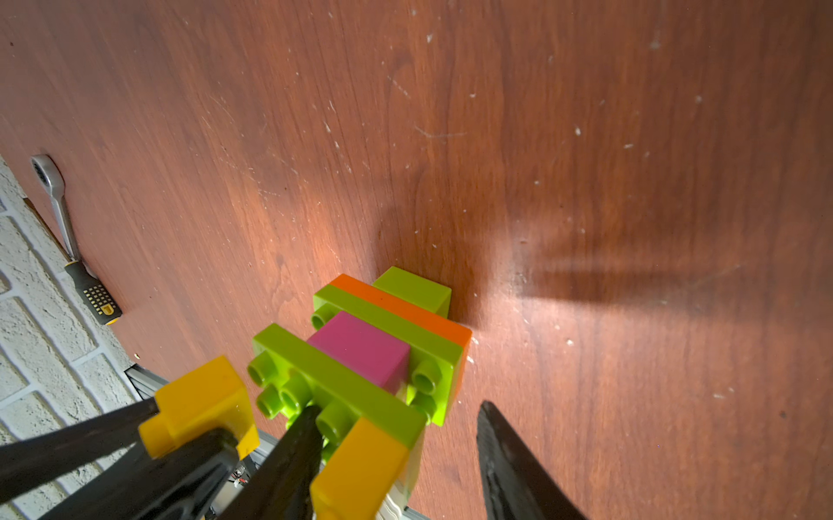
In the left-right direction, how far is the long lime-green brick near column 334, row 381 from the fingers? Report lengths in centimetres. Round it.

Lining my fingers up with the long lime-green brick near column 334, row 381 takes a sideways move of 2 cm to the left.

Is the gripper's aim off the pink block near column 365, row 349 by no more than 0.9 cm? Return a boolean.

false

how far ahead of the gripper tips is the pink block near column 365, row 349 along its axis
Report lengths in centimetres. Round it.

Looking down the gripper's axis, the fingertips are behind the pink block near column 365, row 349 by 1 cm.

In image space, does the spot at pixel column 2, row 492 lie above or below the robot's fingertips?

The spot at pixel column 2, row 492 appears below the robot's fingertips in the photo.

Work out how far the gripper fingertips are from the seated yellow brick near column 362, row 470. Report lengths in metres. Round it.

Straight-line range from the fingertips to the seated yellow brick near column 362, row 470: 0.03 m.

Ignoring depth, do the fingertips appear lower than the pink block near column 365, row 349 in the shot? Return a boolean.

True.

